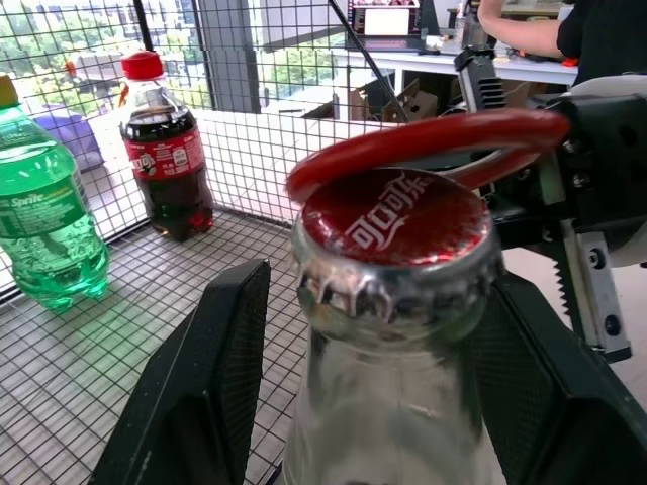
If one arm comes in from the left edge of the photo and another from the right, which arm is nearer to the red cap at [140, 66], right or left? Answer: left
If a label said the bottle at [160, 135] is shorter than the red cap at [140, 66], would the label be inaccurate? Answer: yes
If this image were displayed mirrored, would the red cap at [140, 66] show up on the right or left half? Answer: right
